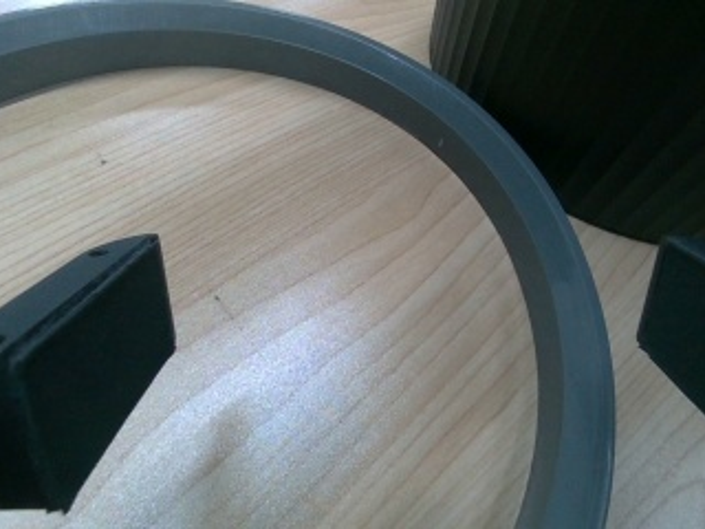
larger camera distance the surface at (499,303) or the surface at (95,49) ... The surface at (95,49).
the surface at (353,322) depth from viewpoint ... 0.154 m.
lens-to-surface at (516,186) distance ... 0.164 m.
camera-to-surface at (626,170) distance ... 0.156 m.
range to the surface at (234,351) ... 0.146 m.
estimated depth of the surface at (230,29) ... 0.196 m.
